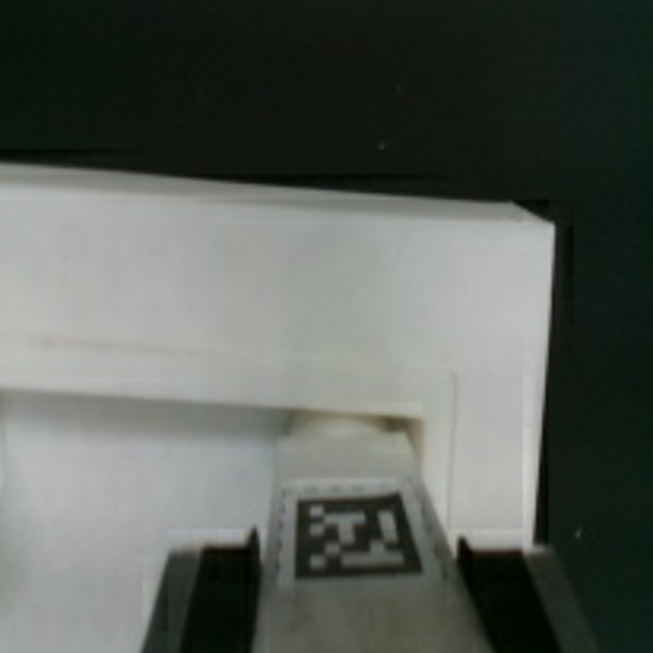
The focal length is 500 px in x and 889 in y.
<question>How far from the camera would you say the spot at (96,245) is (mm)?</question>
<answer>Roughly 115 mm.</answer>
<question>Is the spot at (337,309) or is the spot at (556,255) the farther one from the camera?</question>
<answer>The spot at (556,255).</answer>
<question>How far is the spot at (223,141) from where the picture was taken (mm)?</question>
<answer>Roughly 139 mm.</answer>
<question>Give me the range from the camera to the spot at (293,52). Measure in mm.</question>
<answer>Roughly 136 mm.</answer>
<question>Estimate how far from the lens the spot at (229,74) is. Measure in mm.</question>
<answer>Roughly 137 mm.</answer>
